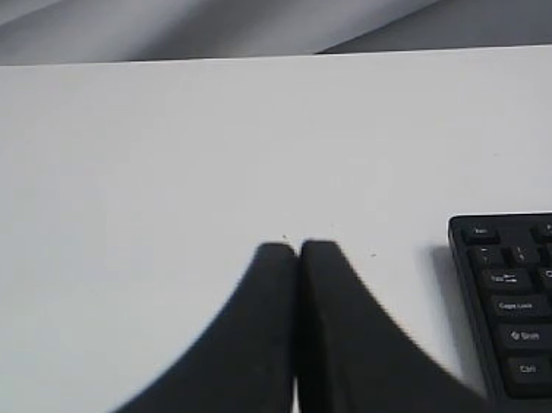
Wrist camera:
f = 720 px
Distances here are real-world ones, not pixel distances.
What distance separates the spot at (305, 320) from the spot at (248, 293)? Approx. 0.9 cm.
Estimate depth: the spot at (520, 267). Approx. 37.8 cm.
Report the depth value at the spot at (472, 321). Approx. 36.3 cm.
If I'm looking through this camera, how far away is the spot at (305, 320)? Approx. 10.2 cm.
Between the spot at (249, 175) and the spot at (248, 293), what's closest to the camera? The spot at (248, 293).
What depth would a depth sensor at the camera report for the spot at (467, 150)? Approx. 51.4 cm.
What distance separates the spot at (371, 356) from the camera? Approx. 8.4 cm.
The spot at (249, 175) and the spot at (472, 321): distance? Approx. 18.7 cm.
